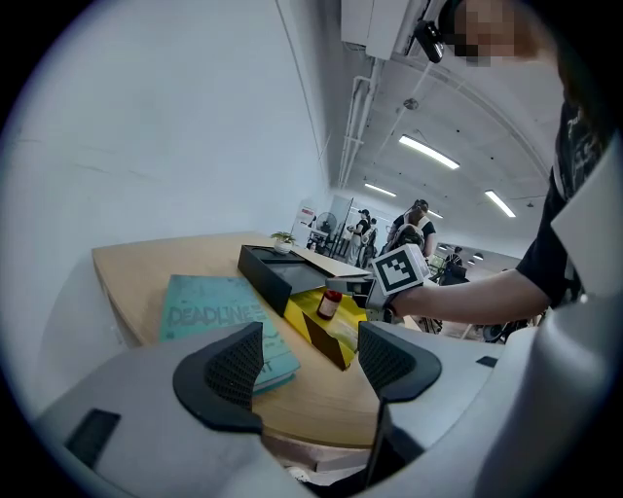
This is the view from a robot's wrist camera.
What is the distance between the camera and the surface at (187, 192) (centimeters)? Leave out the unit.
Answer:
50.1
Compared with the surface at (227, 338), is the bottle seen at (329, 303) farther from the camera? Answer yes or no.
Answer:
yes
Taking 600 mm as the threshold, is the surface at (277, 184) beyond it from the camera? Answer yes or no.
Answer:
yes
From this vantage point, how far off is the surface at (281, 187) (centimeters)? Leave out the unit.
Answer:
149.7
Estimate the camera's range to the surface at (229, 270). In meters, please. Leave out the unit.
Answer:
0.411
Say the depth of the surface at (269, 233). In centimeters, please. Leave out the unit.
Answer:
161.5
